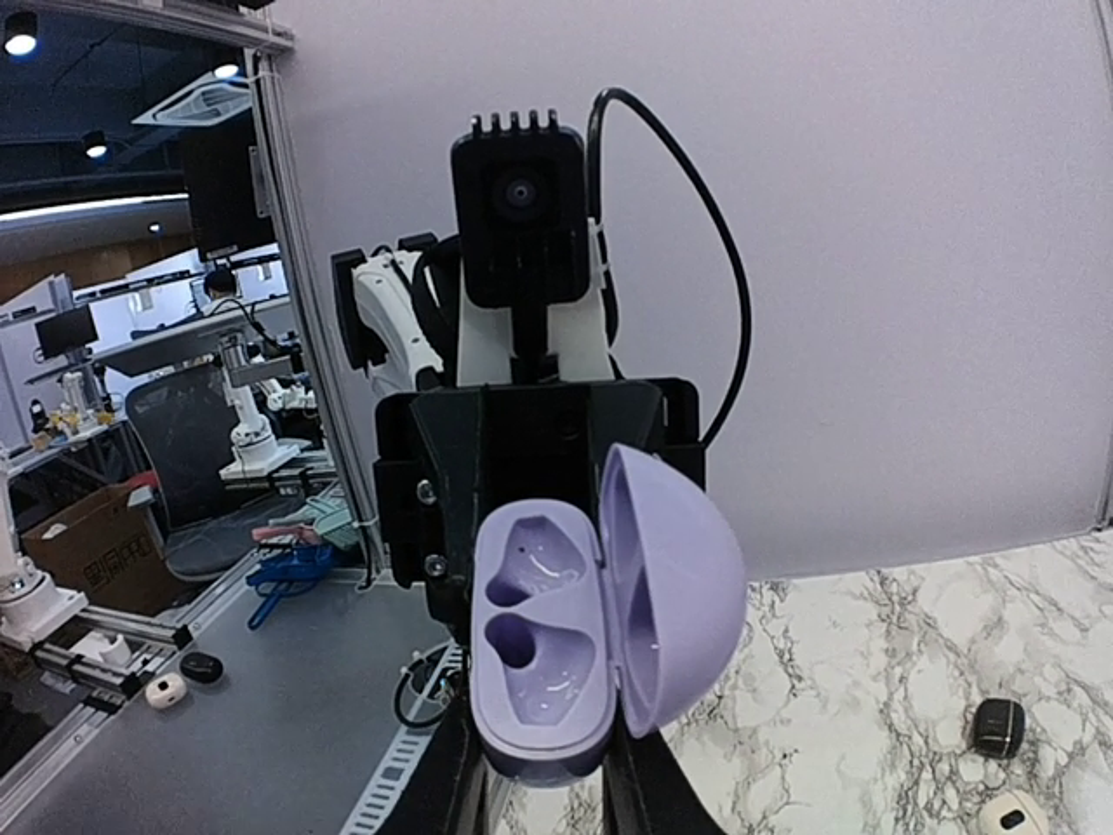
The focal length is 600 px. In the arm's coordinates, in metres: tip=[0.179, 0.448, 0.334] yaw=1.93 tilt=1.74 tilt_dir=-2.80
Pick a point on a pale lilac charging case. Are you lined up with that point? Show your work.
Pale lilac charging case: at (639, 616)
Where the gripper would land, going straight down: (548, 717)
Error right in the image ≈ 0.016 m
Error up in the image ≈ -0.008 m, after correcting for the viewing angle (in raw pixels, the point is above the landing spot)
Image right, in the arm's axes = (cos(yaw), sin(yaw)) = (cos(1.93), sin(1.93)) = (-0.352, 0.936)
Image up, in the arm's axes = (-sin(yaw), cos(yaw)) = (-0.936, -0.352)
Move = error right × image right + error up × image up = 0.016 × (-0.352, 0.936) + (-0.008) × (-0.936, -0.352) = (0.002, 0.018) m
Goal = tip + move = (0.179, 0.448) + (0.002, 0.018) = (0.181, 0.466) m
Distance to move = √(0.002² + 0.018²) = 0.018 m
Lined up (within 0.02 m)? 0.018 < 0.02, so yes
